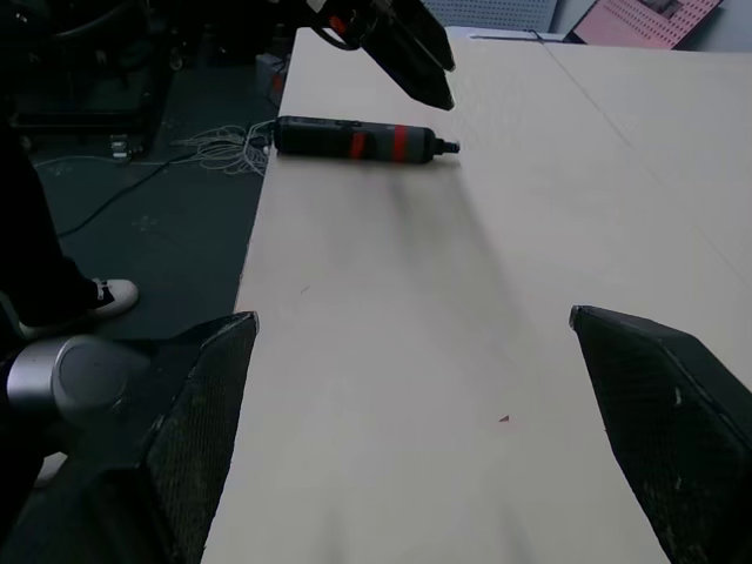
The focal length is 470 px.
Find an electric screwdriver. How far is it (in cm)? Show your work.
Position in the image: (299, 135)
Edge pixels: (273, 133), (458, 148)
Apparent size = sqrt((458 - 273)^2 + (148 - 133)^2) = 186 px
True size: about 17.3 cm
Depth = focal length * true size / apparent size = 470 * 17.3 / 186 = 43.7 cm
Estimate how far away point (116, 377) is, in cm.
40.9
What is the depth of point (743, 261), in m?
0.373
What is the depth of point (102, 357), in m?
0.403
